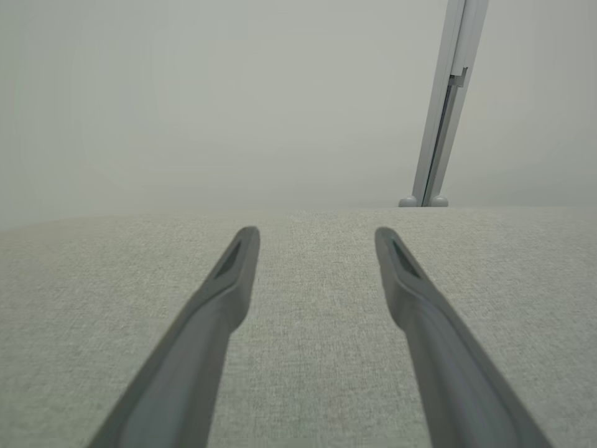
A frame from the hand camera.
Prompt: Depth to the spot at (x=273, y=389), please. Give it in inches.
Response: It's roughly 6.6 inches from the lens.

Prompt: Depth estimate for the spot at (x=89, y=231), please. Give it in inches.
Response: 13.4 inches or so.

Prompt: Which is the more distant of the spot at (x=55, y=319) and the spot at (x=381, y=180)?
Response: That would be the spot at (x=381, y=180).

